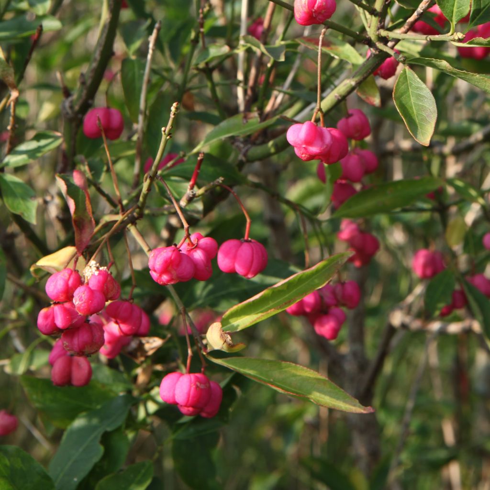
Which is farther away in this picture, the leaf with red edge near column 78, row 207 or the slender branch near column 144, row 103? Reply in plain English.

The slender branch is the more distant one.

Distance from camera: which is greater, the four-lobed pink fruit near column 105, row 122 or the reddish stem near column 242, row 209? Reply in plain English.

the four-lobed pink fruit

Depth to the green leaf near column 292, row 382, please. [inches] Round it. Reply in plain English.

The green leaf near column 292, row 382 sits about 10 inches away.

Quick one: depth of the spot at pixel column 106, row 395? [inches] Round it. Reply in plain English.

The spot at pixel column 106, row 395 sits about 13 inches away.

